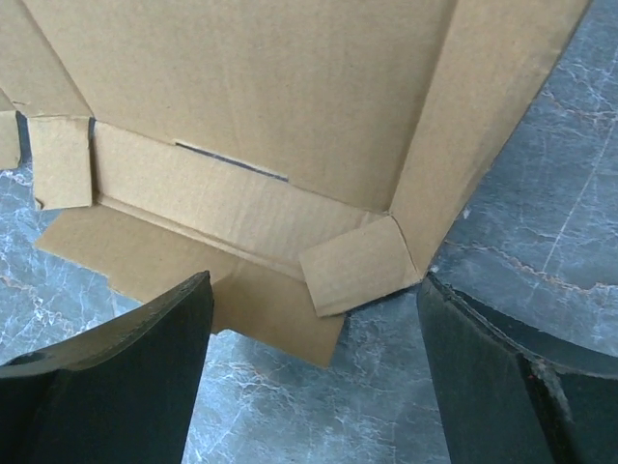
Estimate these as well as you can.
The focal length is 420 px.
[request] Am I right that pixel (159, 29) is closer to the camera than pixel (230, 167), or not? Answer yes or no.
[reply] yes
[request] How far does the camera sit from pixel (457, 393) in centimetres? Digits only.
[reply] 11
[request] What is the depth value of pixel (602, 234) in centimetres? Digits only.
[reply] 14
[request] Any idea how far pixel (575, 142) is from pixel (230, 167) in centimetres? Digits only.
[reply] 13
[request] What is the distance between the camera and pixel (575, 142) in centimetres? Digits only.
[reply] 15
